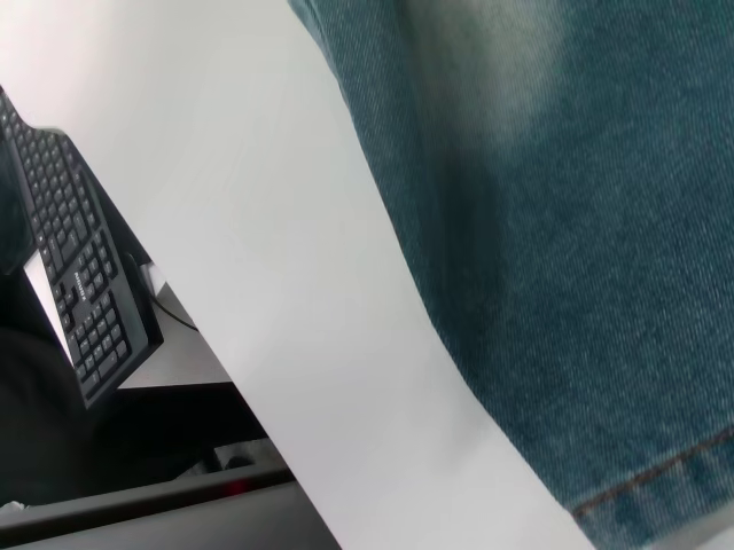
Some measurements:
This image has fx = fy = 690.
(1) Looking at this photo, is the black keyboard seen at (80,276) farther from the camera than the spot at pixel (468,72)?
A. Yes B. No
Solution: A
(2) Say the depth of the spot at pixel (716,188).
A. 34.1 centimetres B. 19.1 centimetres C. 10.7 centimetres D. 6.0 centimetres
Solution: B
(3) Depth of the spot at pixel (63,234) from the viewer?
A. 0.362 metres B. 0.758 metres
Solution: B
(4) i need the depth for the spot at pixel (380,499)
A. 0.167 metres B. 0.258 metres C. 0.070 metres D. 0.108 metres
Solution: B
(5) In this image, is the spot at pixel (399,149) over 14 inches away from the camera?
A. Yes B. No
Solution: B
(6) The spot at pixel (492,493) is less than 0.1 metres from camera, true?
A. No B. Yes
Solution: A
